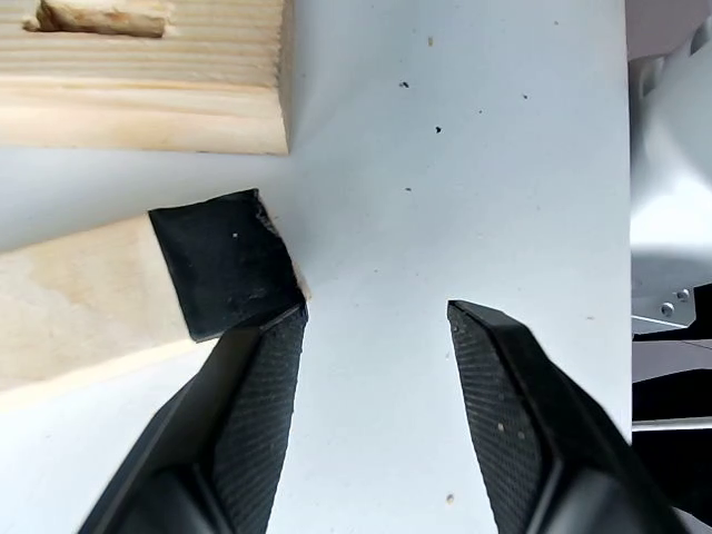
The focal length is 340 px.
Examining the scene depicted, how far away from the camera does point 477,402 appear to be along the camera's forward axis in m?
0.080

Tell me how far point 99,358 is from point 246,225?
5.8 centimetres

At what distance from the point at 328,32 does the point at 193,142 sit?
0.265 ft

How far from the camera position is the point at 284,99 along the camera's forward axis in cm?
11.6

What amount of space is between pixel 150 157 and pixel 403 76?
0.107 m

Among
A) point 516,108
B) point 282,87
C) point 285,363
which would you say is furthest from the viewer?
point 516,108

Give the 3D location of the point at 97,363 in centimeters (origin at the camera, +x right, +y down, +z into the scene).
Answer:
(-7.8, 2.1, 9.8)

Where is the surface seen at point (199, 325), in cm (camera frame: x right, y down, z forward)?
(-5.1, 1.1, 10.2)

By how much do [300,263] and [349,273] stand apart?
1.8 centimetres

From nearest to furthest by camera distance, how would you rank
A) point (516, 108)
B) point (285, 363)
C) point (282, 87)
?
point (285, 363), point (282, 87), point (516, 108)

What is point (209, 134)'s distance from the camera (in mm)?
116

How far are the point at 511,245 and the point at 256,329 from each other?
4.16 inches

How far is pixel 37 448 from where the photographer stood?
95 millimetres

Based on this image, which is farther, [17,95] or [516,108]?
[516,108]

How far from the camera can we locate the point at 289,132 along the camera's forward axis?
0.131m

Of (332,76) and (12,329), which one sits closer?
(12,329)

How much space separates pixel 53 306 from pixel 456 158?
149 millimetres

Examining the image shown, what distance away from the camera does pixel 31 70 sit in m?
0.100

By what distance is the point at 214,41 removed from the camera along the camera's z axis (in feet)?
0.363

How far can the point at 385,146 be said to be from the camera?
0.453 feet

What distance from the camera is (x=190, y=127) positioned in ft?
0.371

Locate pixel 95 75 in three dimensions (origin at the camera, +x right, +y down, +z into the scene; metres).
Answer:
(-0.083, -0.065, 0.102)
